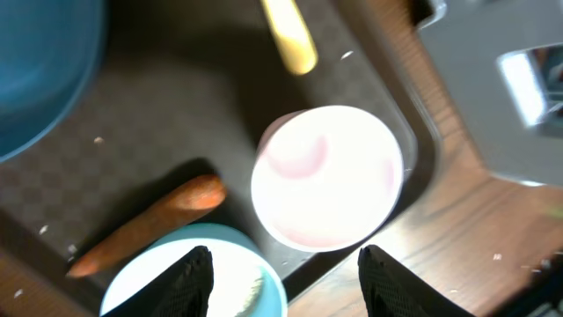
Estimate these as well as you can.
Forward distance along the gripper's axis, fingertips to the dark-blue bowl at (51,29)? That'd be 4.8 in.
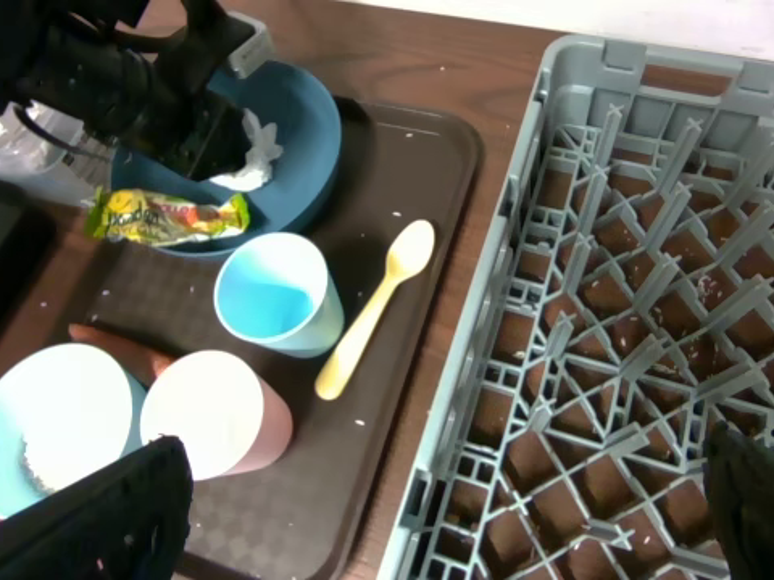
Forward distance along the gripper's axis, fingertips to the light-blue cup at (274,297)? That'd be 10.7 in.
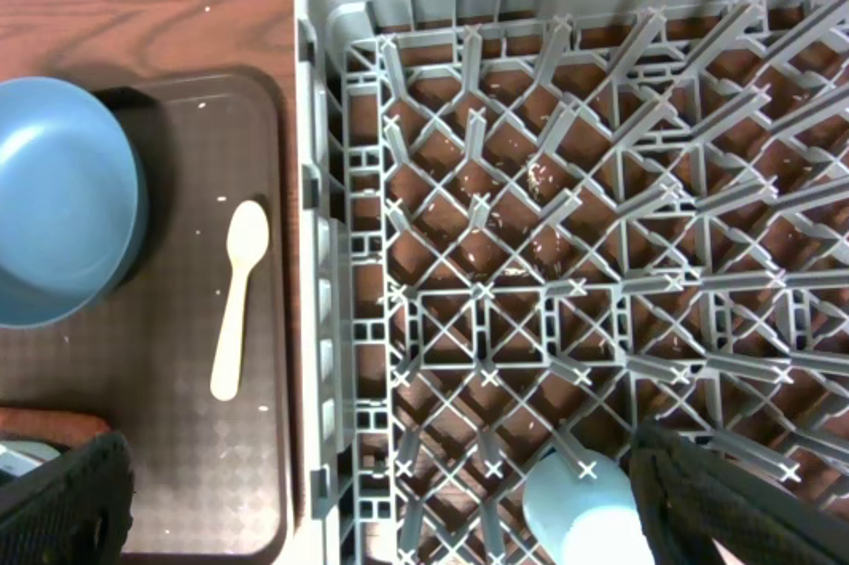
Forward distance along the gripper's axis, fingertips to the spoon at (250,228)? That'd be 12.8 in.
